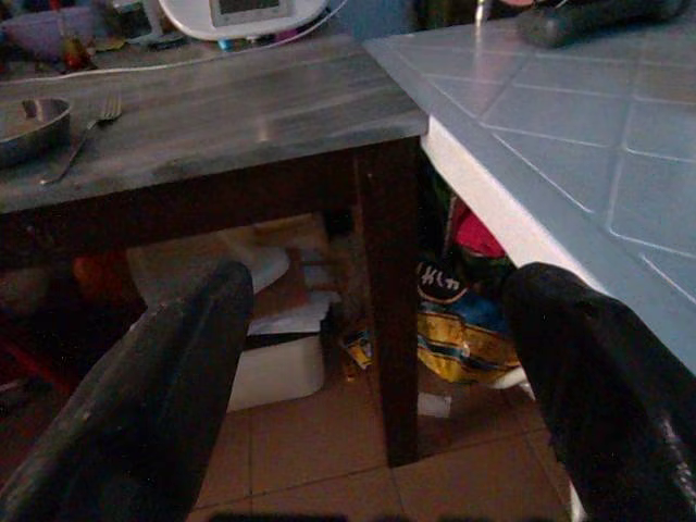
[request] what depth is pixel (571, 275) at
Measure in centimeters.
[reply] about 9.2 centimeters
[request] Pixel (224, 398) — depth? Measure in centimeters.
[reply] about 8.3 centimeters
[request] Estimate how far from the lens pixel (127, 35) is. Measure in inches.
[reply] about 30.1 inches
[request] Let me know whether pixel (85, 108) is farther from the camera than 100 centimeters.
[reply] no
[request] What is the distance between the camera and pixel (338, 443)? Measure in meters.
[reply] about 0.913 meters
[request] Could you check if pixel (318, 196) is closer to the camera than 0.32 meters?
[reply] no
